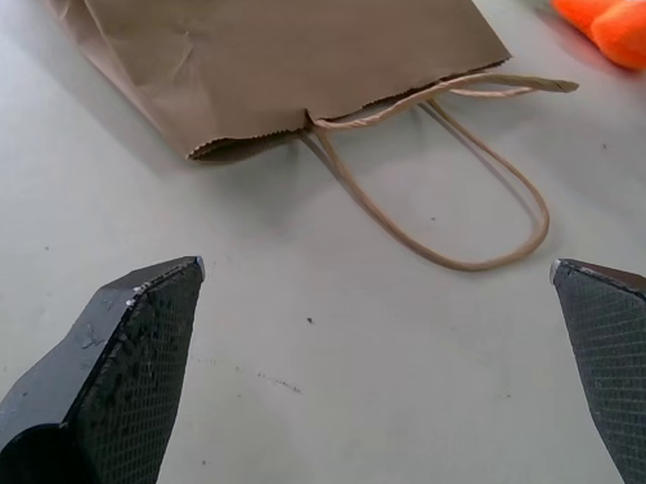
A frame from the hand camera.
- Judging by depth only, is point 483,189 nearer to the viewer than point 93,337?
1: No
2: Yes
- 1: No
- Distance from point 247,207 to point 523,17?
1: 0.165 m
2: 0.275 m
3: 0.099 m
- 2: 0.275 m
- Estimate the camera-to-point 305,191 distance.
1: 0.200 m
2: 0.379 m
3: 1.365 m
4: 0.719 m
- 1: 0.200 m
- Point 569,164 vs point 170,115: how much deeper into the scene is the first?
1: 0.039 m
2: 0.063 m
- 2: 0.063 m
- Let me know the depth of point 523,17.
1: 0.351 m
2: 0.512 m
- 1: 0.351 m
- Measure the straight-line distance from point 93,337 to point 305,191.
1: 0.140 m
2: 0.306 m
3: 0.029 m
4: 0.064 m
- 1: 0.140 m
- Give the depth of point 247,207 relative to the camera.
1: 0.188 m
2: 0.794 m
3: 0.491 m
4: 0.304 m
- 1: 0.188 m
